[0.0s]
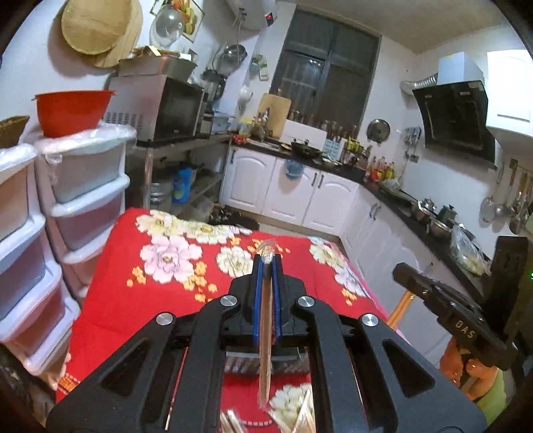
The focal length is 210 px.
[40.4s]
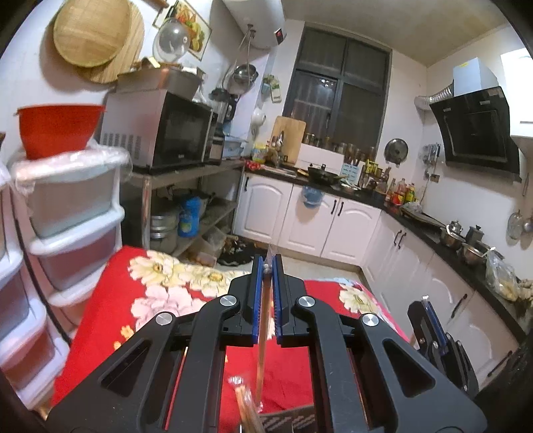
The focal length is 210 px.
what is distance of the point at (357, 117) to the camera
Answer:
1.98 meters.
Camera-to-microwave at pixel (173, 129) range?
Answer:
0.62 meters.
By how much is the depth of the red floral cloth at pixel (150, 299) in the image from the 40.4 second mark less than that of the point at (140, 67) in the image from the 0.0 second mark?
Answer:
0.18 meters.
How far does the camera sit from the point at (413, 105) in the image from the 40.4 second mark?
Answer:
1.70 meters.
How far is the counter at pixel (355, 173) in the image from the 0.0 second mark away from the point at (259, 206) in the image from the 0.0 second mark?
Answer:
1.03 meters.
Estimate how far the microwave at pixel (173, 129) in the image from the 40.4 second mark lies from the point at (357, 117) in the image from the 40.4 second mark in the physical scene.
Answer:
2.08 meters.
